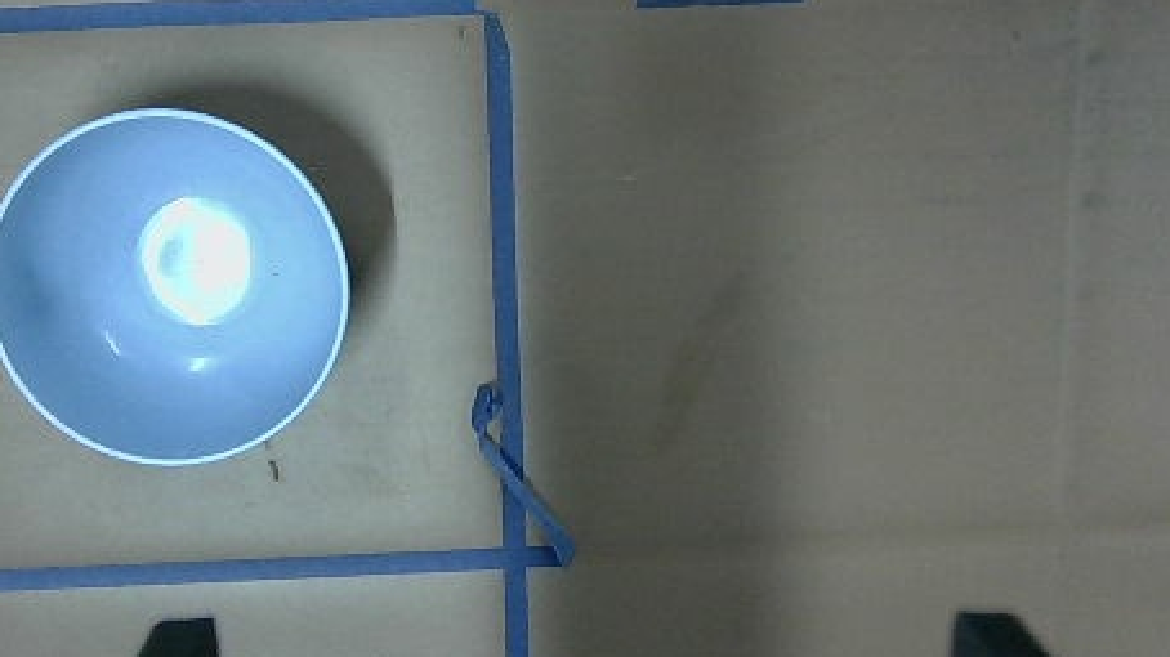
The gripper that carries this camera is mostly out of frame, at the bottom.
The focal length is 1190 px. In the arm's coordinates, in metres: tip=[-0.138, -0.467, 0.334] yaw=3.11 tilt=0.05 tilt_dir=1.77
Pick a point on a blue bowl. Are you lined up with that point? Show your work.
Blue bowl: pixel (163, 287)
Where the gripper would land: (519, 211)
Error right in the image: about -0.148 m
Error up in the image: about -0.031 m
Image right, in the arm's axes = (cos(yaw), sin(yaw)) = (cos(3.11), sin(3.11)) = (-1.000, 0.032)
Image up, in the arm's axes = (-sin(yaw), cos(yaw)) = (-0.032, -1.000)
Move = error right * image right + error up * image up = -0.148 * (-1.000, 0.032) + (-0.031) * (-0.032, -1.000) = (0.149, 0.026) m
New position = tip + move = (-0.138, -0.467) + (0.149, 0.026) = (0.011, -0.441) m
Length of the move = sqrt(0.149^2 + 0.026^2) = 0.151 m
Lined up (within 0.02 m)? 0.151 >= 0.02, so no
